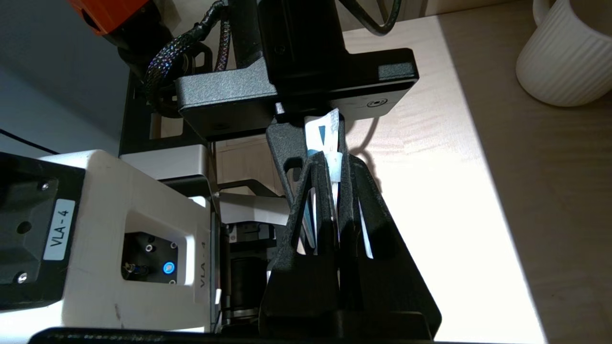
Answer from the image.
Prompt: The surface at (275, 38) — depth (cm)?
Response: 15.5 cm

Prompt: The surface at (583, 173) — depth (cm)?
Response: 30.0 cm

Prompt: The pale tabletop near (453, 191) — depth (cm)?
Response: 31.1 cm

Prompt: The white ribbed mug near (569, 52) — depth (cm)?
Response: 27.6 cm

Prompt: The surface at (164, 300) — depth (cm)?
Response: 30.9 cm

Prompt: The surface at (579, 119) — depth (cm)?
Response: 32.0 cm

